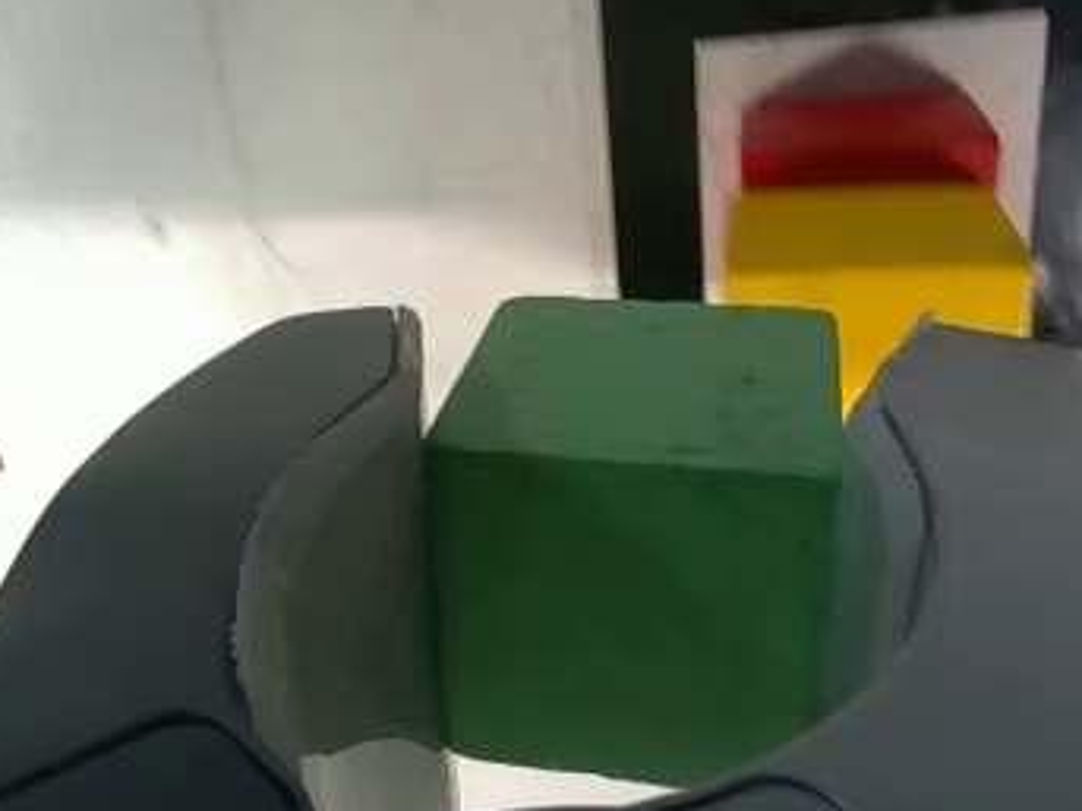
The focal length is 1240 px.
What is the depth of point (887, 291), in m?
0.166
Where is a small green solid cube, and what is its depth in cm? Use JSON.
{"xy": [632, 455], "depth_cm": 10.6}
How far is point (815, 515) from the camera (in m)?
0.103
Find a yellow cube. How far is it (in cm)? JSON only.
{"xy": [891, 257], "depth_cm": 16.9}
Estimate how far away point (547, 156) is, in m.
0.248
